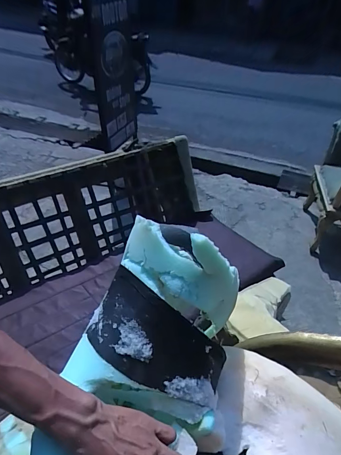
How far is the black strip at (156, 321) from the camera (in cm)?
41.9
